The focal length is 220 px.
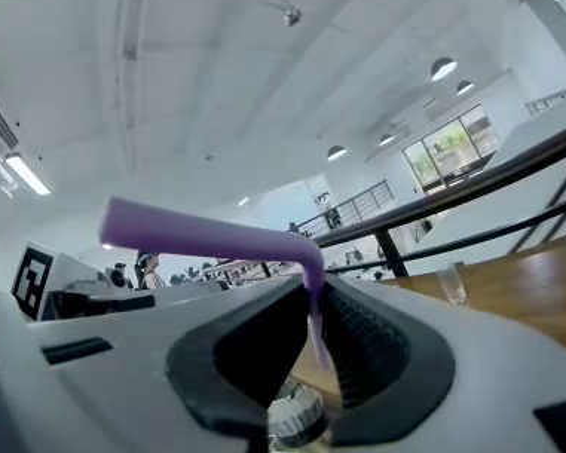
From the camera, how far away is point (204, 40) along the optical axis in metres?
2.283

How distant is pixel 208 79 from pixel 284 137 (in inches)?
127.51

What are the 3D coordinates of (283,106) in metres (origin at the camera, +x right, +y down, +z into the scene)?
(-0.055, -2.743, 4.654)

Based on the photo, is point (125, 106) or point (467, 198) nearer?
point (467, 198)

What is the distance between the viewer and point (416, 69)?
172.21 inches

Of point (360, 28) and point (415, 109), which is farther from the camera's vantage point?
point (415, 109)

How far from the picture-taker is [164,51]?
7.217ft

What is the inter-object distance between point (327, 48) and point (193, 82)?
8.124 feet

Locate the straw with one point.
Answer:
(211, 233)

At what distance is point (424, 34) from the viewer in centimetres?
311.9

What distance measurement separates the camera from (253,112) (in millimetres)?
4524

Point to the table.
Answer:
[540, 287]

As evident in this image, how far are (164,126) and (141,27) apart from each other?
2428 millimetres

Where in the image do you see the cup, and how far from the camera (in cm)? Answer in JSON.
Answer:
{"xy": [455, 284], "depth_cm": 57.7}

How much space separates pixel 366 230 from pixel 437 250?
1.212ft

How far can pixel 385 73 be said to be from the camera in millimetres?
4388

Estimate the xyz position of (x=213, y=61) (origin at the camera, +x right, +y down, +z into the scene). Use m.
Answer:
(-1.143, -2.390, 2.732)

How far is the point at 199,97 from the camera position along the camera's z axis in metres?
3.434

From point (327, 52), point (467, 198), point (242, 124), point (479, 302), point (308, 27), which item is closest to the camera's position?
point (479, 302)

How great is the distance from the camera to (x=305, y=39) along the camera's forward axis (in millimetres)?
2841
